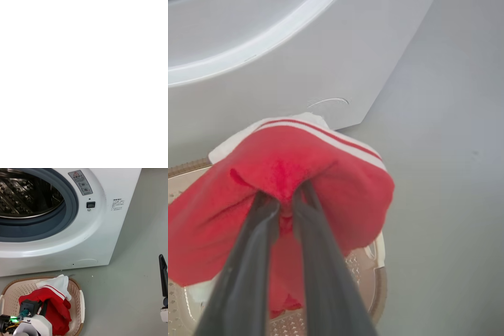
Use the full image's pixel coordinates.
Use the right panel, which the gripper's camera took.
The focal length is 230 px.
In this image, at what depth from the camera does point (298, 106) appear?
352 mm

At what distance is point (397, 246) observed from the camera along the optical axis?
1.467 feet

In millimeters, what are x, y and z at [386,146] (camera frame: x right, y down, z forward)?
(110, -47, 537)

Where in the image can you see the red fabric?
[273,173]

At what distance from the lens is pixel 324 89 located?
0.341 metres

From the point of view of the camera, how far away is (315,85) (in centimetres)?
32.6

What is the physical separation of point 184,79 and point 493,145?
2.133 feet

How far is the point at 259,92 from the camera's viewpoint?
287mm

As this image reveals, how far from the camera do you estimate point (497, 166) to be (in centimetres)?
57.5

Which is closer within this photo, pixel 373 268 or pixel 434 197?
pixel 373 268

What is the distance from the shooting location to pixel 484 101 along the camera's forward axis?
2.177 ft

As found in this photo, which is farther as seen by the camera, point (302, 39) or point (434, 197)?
point (434, 197)

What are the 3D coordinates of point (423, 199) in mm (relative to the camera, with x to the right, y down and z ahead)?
(171, 62, 501)

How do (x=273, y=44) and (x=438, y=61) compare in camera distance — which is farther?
(x=438, y=61)

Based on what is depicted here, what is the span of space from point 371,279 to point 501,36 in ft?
3.076

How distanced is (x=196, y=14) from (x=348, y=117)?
0.315 meters

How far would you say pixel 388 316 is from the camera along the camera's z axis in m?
0.395

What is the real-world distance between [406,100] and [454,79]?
0.176m
